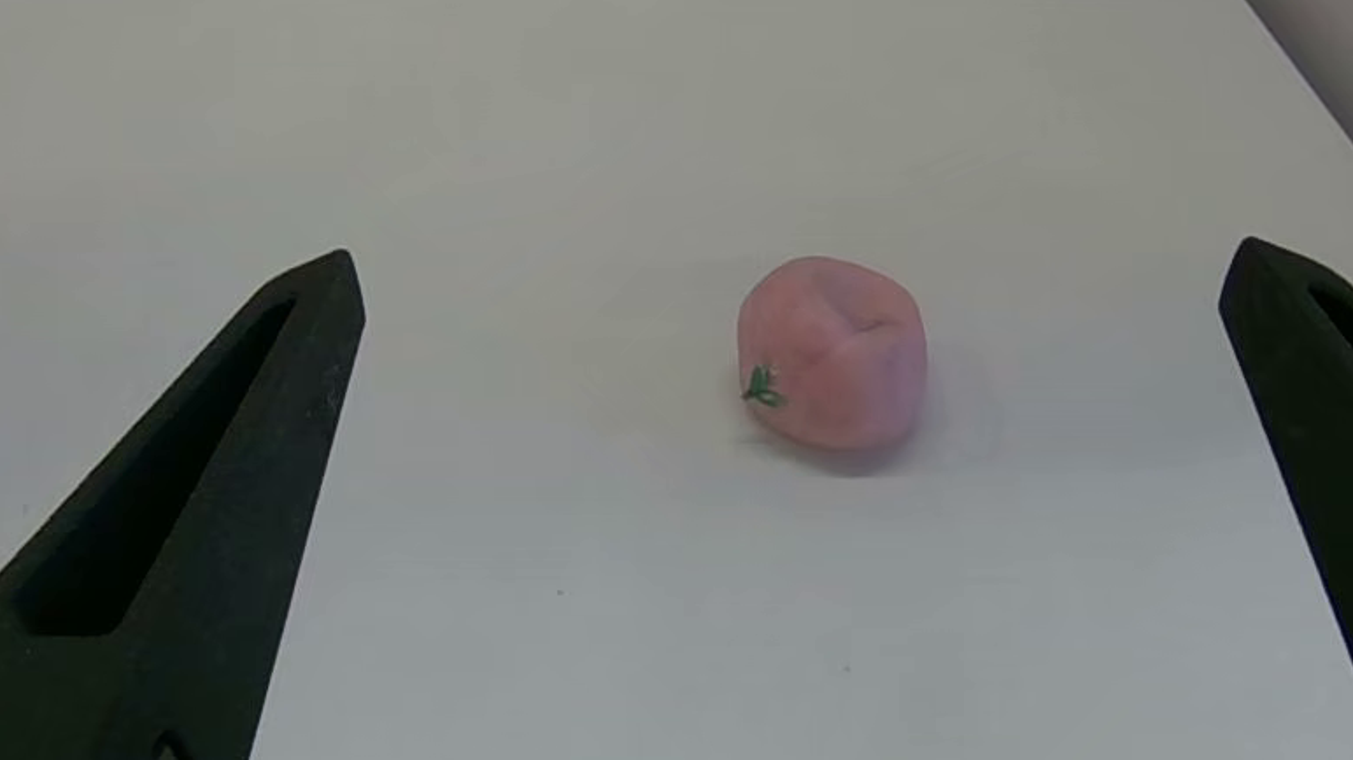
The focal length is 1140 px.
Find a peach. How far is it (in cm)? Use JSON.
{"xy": [831, 352], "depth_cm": 35.2}
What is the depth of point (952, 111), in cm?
51.6
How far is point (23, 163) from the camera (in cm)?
50.3
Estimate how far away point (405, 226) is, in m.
0.463
